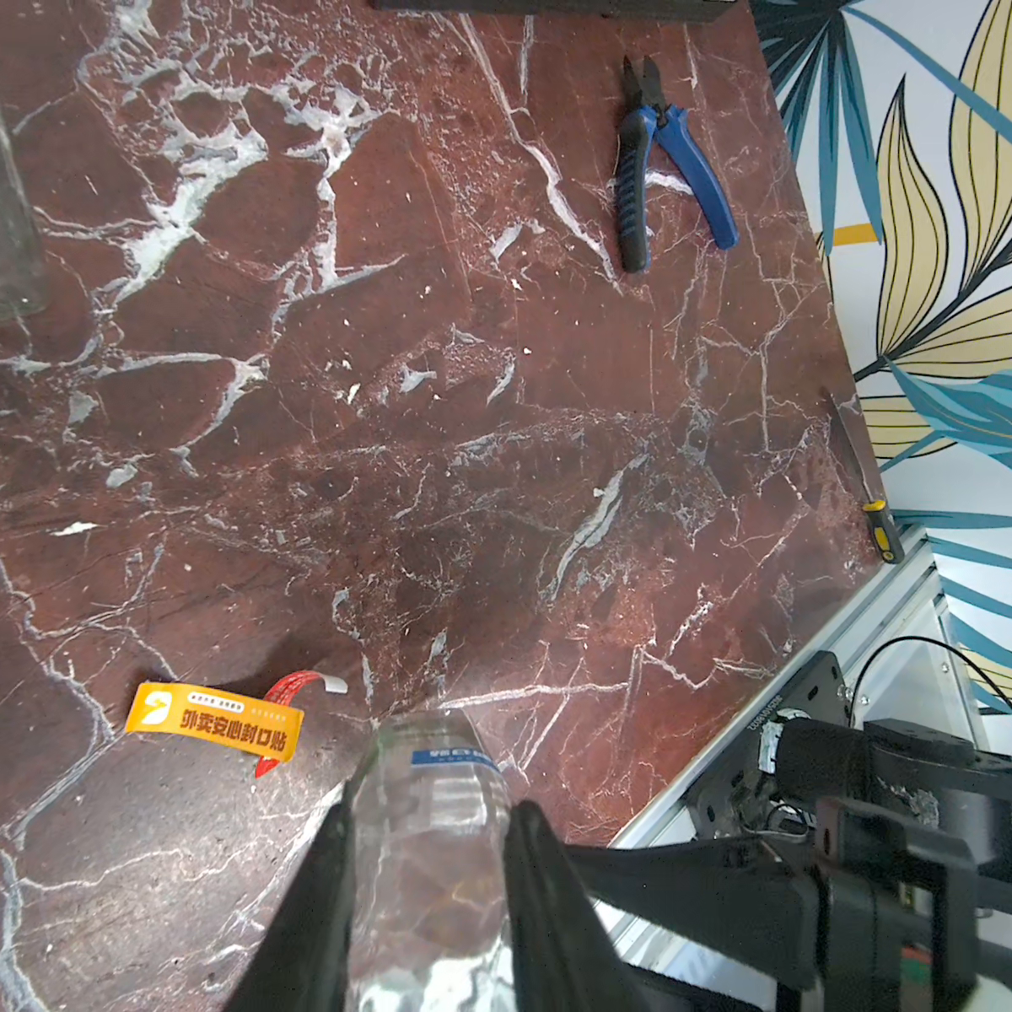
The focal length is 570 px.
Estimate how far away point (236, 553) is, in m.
0.28
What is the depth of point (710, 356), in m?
0.45
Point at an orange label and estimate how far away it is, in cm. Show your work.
Position in the image: (172, 707)
Endpoints: (133, 703), (298, 734)
Apparent span = sqrt((298 - 133)^2 + (734 - 703)^2) = 168 px
True span: about 7.2 cm
Distance = focal length * true span / apparent span = 570 * 7.2 / 168 = 24.4 cm
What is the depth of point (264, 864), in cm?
27.1
